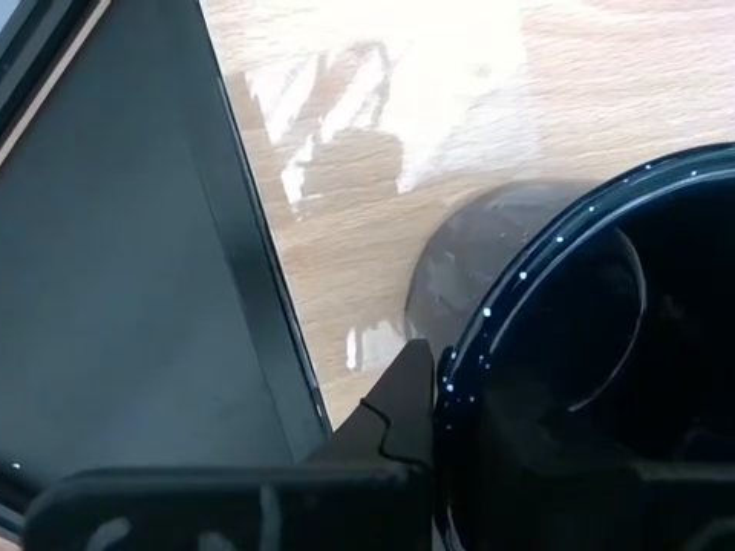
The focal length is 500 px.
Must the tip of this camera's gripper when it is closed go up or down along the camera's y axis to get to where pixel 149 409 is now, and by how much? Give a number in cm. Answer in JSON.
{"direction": "down", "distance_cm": 6.6}

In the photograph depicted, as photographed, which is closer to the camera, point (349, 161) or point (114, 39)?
point (349, 161)

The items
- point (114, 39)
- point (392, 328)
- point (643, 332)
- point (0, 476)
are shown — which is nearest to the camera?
point (643, 332)

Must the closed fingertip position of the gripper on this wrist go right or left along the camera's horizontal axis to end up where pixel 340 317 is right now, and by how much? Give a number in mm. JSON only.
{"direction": "left", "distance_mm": 26}

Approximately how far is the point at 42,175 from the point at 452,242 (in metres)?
0.260

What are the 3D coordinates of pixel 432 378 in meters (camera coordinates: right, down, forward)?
(0.011, 0.017, 0.083)

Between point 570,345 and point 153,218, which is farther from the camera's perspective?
point 153,218

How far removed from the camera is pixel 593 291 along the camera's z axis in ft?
0.488

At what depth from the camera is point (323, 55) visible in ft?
0.512

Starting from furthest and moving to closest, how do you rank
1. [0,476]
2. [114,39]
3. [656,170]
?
[0,476], [114,39], [656,170]

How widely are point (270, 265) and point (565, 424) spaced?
0.114 metres

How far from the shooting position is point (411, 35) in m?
0.156

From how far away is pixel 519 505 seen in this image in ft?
0.200

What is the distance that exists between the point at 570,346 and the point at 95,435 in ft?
1.013

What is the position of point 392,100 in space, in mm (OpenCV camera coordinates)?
(8, -56, 160)

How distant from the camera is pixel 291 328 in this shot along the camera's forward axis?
166mm

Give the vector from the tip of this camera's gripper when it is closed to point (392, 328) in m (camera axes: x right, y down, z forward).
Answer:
(-0.008, -0.002, 0.065)

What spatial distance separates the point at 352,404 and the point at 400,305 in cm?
3.9

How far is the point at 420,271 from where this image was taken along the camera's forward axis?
16.6cm

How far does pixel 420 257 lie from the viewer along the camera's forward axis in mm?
167

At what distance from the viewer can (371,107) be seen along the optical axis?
16.0cm

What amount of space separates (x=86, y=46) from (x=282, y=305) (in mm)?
224

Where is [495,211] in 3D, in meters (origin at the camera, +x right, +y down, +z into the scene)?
(0.042, -0.021, 0.162)

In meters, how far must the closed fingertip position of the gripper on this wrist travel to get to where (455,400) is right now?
0.029

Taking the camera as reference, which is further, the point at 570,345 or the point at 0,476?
the point at 0,476

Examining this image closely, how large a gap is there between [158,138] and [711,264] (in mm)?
283

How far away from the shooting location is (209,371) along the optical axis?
32.3 cm
